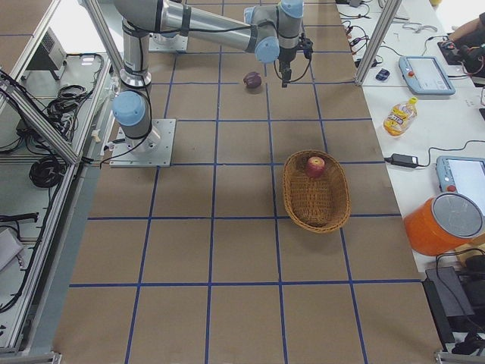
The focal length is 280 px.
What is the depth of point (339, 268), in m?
0.966
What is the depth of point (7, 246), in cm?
160.0
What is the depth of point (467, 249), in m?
1.050
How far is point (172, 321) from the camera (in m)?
0.889
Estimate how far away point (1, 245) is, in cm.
161.0
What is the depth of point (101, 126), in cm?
231.5
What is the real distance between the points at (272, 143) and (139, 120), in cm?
55.6
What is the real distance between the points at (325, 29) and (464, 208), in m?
1.224
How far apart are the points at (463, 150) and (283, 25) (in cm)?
103.7
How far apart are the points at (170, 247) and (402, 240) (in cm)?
83.9
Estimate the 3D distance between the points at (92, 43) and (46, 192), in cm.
109.7
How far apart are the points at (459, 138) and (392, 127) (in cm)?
34.1
